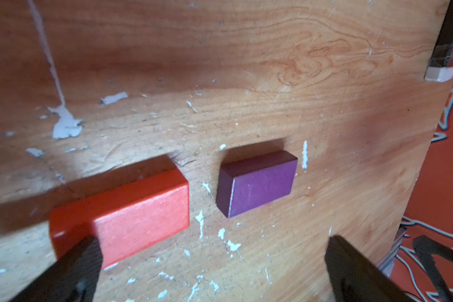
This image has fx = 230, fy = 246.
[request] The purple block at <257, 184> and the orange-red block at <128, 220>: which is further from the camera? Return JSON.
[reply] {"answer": "purple block"}
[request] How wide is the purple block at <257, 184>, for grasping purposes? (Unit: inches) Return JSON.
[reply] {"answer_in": 1.3}
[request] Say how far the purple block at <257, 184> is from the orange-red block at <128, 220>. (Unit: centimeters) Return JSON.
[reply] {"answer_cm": 8.1}
